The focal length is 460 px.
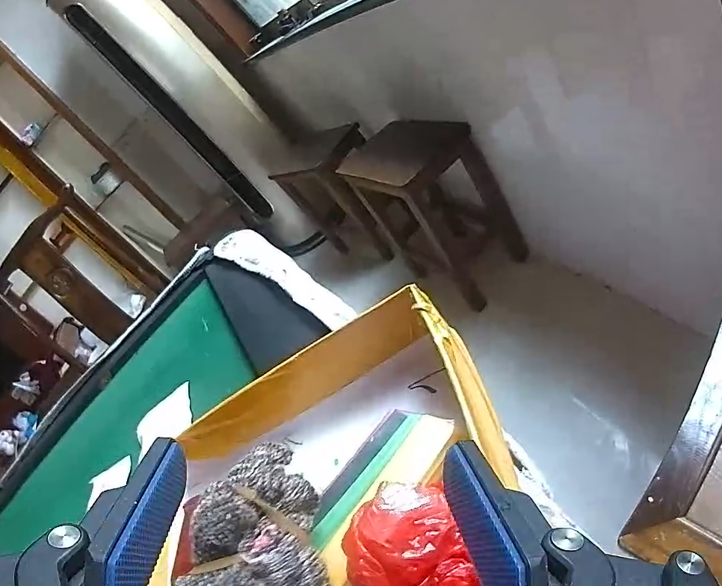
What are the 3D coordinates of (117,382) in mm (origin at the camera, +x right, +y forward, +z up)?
(-311, 527, -111)

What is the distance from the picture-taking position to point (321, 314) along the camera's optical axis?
346mm

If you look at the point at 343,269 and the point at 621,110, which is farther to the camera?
the point at 343,269

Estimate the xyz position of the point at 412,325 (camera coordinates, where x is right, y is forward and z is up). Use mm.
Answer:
(26, 235, -17)

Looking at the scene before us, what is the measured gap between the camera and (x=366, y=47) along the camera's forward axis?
112.0 centimetres

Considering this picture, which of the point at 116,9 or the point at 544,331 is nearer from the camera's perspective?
the point at 544,331

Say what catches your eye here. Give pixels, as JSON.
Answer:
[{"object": "red bag", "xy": [416, 558]}]

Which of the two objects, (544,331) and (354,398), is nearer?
(354,398)

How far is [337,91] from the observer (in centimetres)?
147.8

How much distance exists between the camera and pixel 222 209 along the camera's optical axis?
1.993 m

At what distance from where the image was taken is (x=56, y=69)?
161.7 centimetres

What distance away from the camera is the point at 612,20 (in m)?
0.500

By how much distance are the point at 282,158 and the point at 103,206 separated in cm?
92.6

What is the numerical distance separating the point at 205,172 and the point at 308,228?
60.1 centimetres

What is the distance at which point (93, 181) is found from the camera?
187.6 centimetres

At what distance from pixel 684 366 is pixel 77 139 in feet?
7.964

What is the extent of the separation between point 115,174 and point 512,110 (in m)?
1.780

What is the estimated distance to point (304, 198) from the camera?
186.6 centimetres
